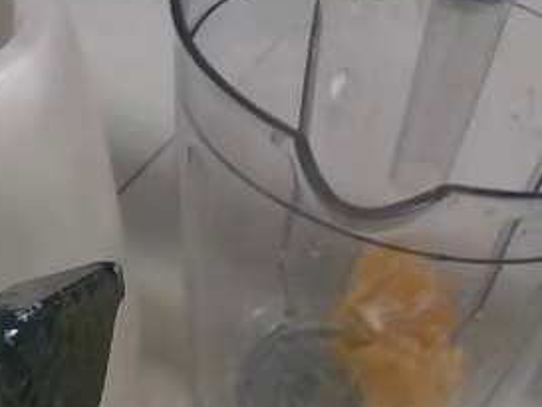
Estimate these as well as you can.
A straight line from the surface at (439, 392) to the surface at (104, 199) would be 11.9 cm long.
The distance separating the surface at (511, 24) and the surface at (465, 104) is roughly 3.1 cm.
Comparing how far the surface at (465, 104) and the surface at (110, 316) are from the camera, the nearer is the surface at (110, 316).
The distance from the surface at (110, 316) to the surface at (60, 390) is 1.9 cm.
